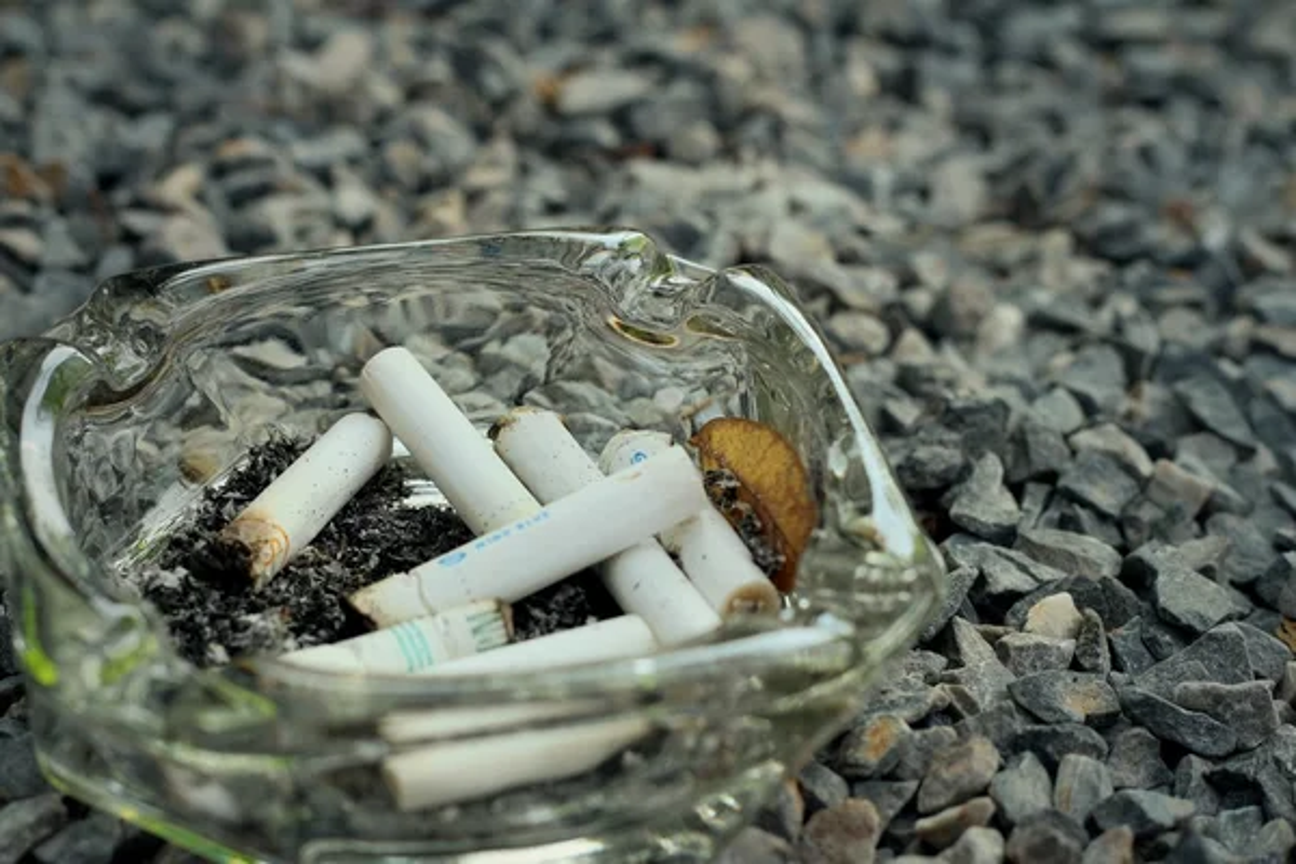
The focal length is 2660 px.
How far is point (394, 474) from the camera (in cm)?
31.0
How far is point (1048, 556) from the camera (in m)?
0.33
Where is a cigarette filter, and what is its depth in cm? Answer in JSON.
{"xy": [545, 543], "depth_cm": 27.9}
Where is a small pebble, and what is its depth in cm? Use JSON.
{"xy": [1178, 724], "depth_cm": 29.4}
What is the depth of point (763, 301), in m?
0.30
